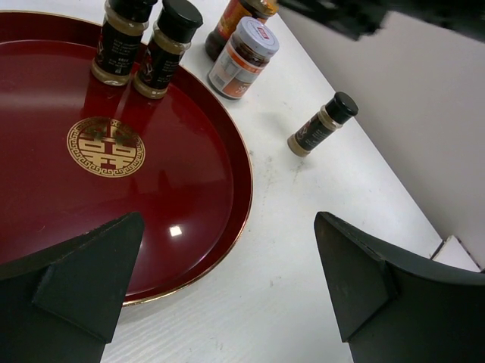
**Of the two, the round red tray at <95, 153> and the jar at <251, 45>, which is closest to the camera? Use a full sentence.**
Weighing the round red tray at <95, 153> against the jar at <251, 45> for camera distance, the nearer is the round red tray.

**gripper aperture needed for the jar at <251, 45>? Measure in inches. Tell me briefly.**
The jar at <251, 45> is approximately 2.3 inches in width.

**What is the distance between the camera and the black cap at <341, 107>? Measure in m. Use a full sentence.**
The distance from the camera to the black cap at <341, 107> is 0.386 metres.

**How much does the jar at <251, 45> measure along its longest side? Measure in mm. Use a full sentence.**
The actual length of the jar at <251, 45> is close to 107 millimetres.

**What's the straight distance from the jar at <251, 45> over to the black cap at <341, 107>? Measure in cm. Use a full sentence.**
distance from the jar at <251, 45> to the black cap at <341, 107> is roughly 14.0 centimetres

